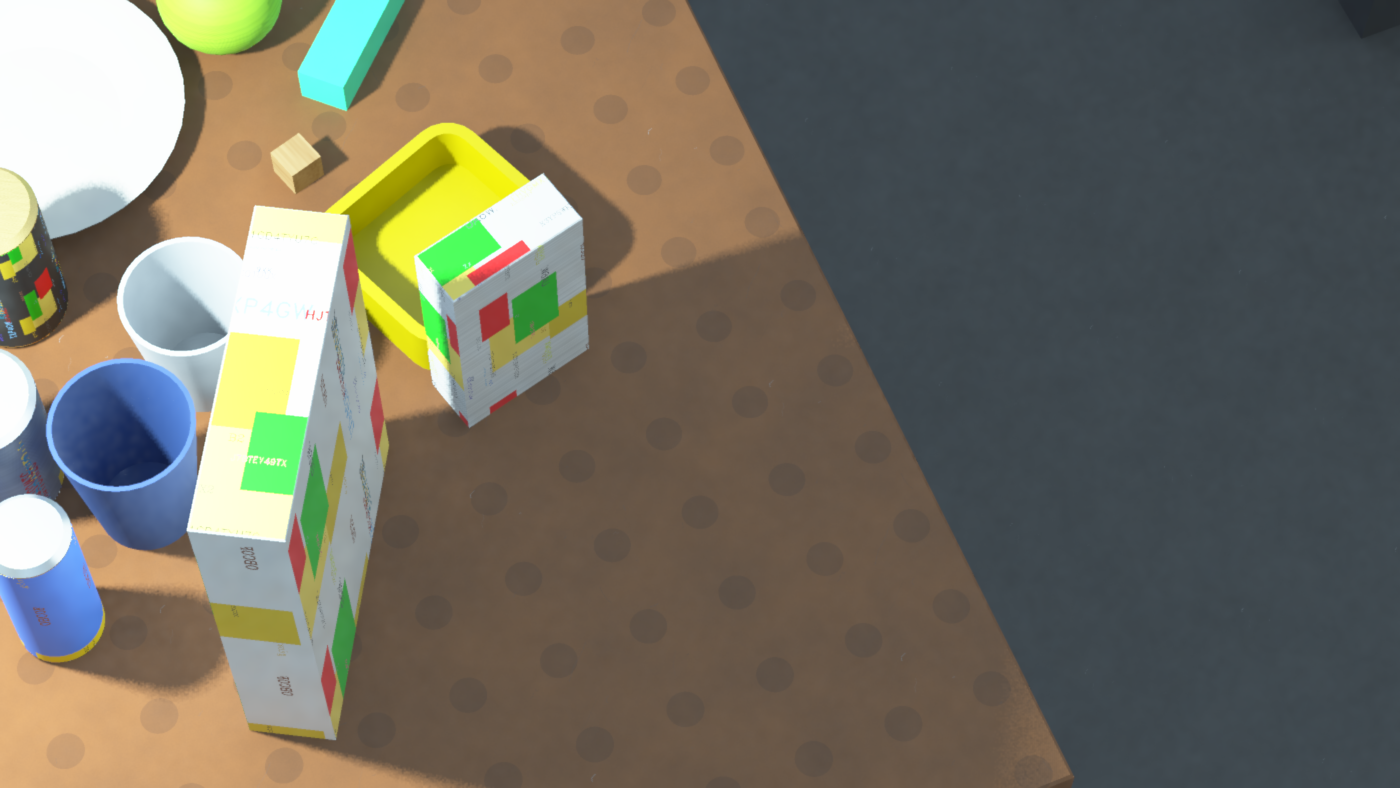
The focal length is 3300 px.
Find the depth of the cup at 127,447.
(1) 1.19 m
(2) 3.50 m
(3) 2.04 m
3
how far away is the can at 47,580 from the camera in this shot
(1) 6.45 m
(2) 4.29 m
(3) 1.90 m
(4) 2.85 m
3
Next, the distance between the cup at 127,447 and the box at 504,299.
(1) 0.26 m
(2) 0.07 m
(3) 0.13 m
1
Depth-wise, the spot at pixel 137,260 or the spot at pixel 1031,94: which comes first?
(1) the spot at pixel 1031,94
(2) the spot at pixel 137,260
2
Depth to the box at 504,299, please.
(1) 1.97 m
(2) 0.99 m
1
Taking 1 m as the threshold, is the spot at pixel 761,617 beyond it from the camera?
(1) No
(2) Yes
2
